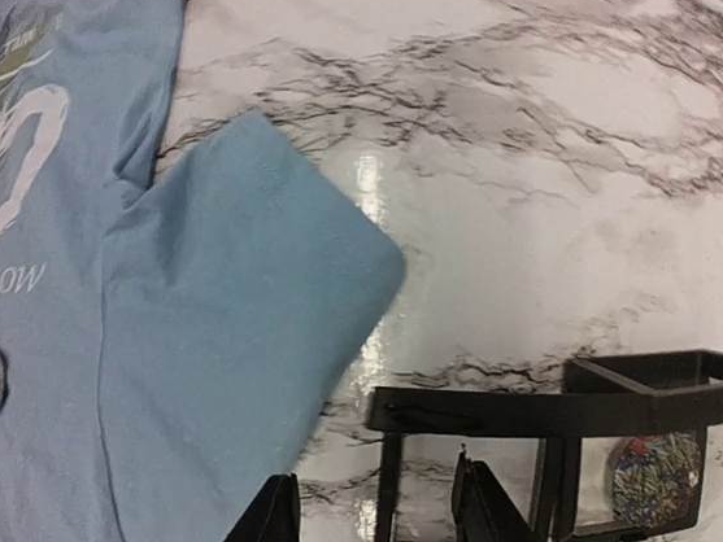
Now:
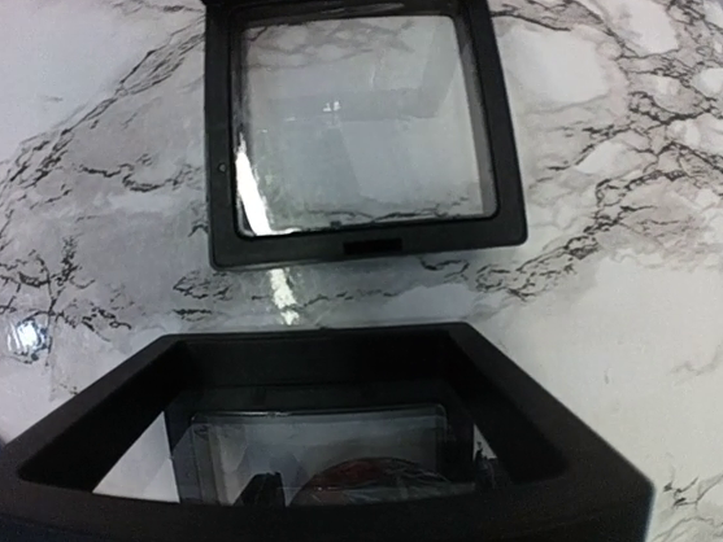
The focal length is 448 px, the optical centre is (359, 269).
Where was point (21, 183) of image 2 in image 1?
[409, 55]
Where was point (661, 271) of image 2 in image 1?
out of view
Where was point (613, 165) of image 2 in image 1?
[718, 152]
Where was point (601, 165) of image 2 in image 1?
[712, 150]
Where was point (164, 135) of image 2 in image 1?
[508, 64]
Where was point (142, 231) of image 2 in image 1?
[490, 101]
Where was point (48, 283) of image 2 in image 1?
[419, 108]
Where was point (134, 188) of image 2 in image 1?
[488, 81]
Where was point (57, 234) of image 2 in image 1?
[433, 86]
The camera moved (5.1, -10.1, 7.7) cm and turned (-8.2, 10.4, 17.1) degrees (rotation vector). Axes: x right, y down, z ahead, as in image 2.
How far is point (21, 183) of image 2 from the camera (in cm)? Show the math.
Same point in image 1: (409, 55)
Lens distortion: too large to triangulate
Depth by eye ~ 10.0 cm
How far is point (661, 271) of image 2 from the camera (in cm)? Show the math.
Same point in image 1: out of view, so can't triangulate
Depth by eye ~ 10.6 cm
